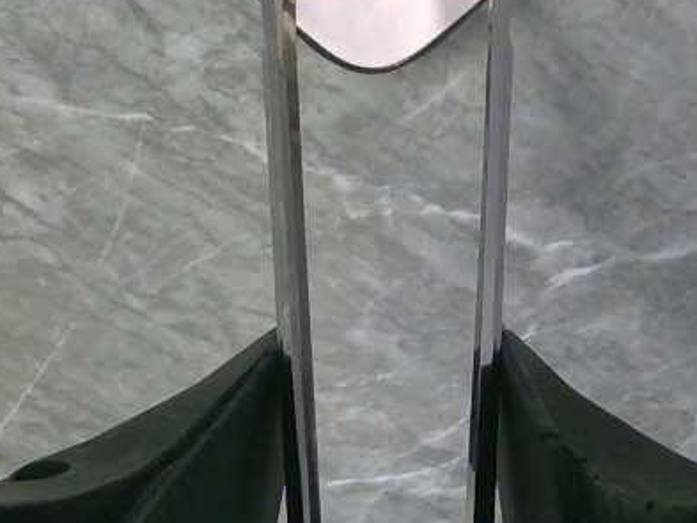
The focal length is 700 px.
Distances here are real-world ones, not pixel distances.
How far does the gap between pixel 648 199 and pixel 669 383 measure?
0.328ft

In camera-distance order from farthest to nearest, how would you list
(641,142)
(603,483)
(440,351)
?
(440,351) → (641,142) → (603,483)

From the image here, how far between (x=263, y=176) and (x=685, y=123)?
0.157 m

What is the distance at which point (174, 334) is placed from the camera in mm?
303

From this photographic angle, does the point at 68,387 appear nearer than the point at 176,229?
No

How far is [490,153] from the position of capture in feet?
0.815

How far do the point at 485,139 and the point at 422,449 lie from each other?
0.529ft

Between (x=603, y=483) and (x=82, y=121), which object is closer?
(x=603, y=483)

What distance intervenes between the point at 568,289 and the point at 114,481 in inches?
9.54

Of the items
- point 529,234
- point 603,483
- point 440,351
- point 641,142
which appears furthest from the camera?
point 440,351

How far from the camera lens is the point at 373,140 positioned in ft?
0.829

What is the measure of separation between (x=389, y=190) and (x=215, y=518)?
0.600ft

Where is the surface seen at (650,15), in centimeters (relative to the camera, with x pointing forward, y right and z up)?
(22.4, 10.1, 8.3)

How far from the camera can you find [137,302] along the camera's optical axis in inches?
11.61

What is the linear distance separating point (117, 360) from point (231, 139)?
0.390 feet

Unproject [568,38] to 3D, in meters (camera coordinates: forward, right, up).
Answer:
(0.230, 0.075, 0.076)

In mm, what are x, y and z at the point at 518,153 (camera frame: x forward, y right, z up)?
(253, 63, 40)

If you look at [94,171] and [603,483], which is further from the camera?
[94,171]

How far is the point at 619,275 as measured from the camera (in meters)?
0.279

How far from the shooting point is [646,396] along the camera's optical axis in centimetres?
31.4

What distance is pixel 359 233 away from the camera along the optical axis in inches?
10.77

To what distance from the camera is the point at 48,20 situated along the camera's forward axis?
0.236 metres

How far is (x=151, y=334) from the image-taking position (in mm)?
303
